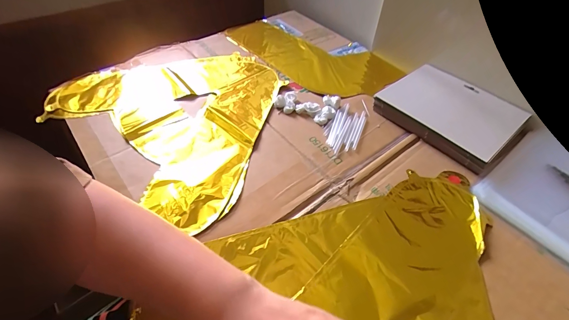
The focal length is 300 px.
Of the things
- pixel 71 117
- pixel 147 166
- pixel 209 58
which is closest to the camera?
pixel 147 166

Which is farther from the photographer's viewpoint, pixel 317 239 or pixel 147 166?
pixel 147 166

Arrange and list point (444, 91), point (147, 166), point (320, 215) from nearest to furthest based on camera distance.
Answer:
point (320, 215) → point (147, 166) → point (444, 91)

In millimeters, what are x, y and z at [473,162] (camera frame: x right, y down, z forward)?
(273, 3, 436)

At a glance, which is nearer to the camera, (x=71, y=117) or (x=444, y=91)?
(x=71, y=117)

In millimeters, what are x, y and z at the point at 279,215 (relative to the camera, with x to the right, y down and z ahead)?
(-6, 69, 377)

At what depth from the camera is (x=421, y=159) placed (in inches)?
17.92

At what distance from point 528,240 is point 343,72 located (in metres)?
0.41

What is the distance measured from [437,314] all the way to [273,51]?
1.843ft

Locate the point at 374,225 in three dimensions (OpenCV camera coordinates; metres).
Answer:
(0.112, 0.081, 0.372)

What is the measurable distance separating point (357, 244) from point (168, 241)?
21.1 cm

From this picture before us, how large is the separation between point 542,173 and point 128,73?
70.6 centimetres

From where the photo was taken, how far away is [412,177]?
426 millimetres

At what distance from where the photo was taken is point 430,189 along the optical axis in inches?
16.29

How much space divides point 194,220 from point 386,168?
0.901 feet

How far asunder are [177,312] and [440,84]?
0.56 meters

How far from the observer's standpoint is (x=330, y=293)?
31.7 centimetres

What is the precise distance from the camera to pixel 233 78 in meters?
0.56

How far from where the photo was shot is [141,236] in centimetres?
24.8

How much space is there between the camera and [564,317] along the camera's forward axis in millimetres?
313

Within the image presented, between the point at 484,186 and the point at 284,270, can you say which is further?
the point at 484,186

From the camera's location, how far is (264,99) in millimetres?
517

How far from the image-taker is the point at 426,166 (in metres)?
0.45
